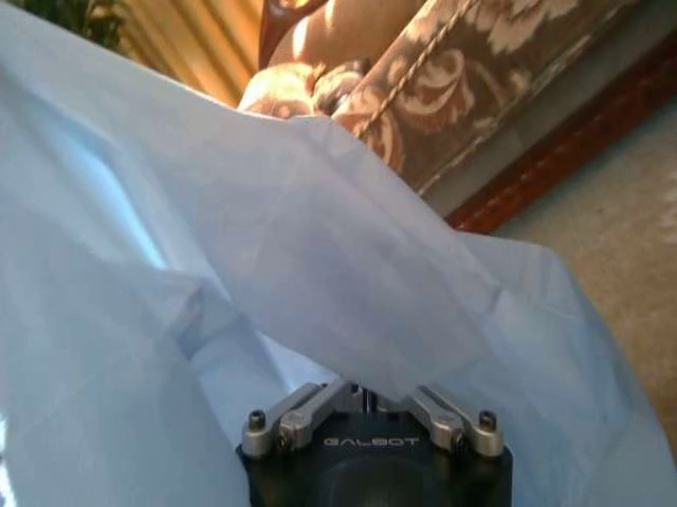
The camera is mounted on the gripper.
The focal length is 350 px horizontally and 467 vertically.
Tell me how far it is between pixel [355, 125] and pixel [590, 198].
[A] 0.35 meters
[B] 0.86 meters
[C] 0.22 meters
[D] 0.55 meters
D
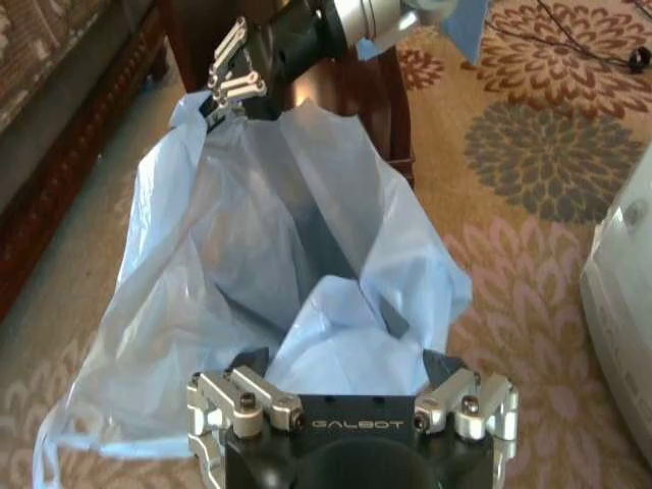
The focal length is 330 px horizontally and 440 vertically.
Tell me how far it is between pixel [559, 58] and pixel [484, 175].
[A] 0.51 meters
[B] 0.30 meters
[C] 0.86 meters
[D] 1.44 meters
A
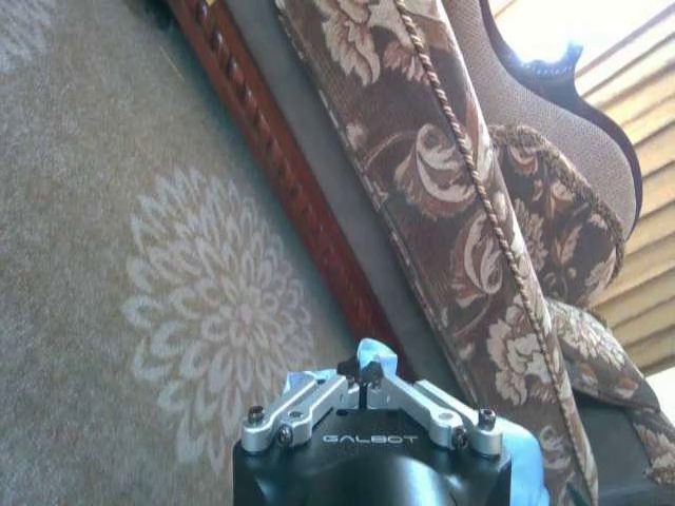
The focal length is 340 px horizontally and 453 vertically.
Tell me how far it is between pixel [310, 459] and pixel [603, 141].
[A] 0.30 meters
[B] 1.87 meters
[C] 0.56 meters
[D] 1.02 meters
B
